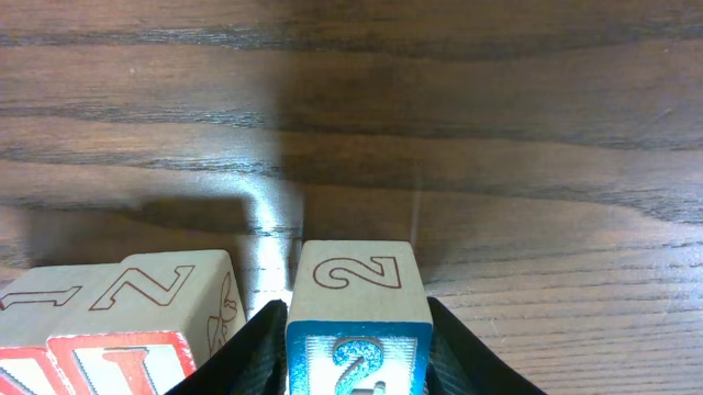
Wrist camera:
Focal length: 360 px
In the plane normal to the approach direction, the tool must move to align with the block near (359, 317) by 0.3 centimetres right and 1.9 centimetres up.
